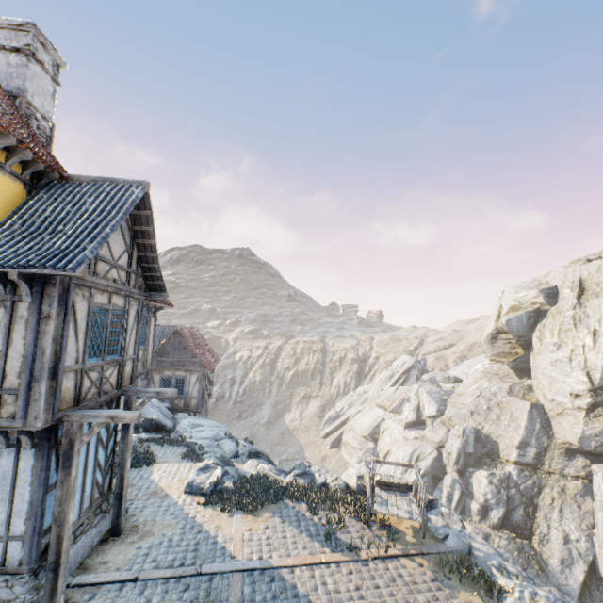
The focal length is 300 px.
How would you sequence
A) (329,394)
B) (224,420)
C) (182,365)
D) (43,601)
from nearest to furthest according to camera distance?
1. (43,601)
2. (182,365)
3. (224,420)
4. (329,394)

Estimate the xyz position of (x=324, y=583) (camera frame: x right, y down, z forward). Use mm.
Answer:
(561, 6859, 7328)

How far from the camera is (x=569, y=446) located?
70.8 ft

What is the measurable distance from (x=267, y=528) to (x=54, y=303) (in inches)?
338

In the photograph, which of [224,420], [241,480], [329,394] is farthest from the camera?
[329,394]

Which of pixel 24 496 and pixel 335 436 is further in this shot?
pixel 335 436

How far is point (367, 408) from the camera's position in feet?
129

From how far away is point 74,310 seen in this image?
6.63 metres

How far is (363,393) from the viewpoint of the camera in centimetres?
4528

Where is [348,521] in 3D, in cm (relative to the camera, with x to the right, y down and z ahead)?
(152, 715, 980)

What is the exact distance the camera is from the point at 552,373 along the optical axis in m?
23.6

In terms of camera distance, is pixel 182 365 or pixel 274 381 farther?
pixel 274 381

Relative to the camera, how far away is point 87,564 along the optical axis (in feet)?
24.8

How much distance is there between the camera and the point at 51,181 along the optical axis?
8.16 meters

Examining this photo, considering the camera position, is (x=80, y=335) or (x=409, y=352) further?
(x=409, y=352)

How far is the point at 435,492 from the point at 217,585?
77.2ft

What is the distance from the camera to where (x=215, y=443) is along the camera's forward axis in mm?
15180

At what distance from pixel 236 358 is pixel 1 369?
53.2 meters

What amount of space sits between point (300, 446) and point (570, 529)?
25.6 metres

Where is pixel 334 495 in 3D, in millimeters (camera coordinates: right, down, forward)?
(1214, 7029, 10945)

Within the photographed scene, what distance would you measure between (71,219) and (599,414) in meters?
29.7

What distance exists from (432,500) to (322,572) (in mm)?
4996

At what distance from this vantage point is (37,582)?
6180mm
